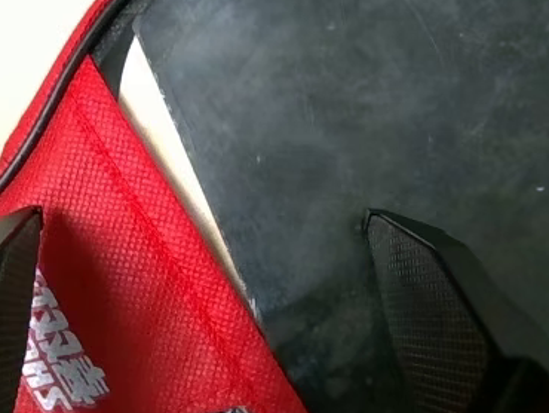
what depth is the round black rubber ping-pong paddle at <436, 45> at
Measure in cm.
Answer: 14.9 cm.
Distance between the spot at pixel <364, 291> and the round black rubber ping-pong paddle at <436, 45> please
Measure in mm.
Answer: 63 mm.
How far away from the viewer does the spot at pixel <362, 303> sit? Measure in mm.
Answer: 147 mm.
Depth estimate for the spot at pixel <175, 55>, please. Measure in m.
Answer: 0.148 m.
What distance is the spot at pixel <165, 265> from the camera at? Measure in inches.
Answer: 5.5 in.
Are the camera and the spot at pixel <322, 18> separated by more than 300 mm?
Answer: Nope.
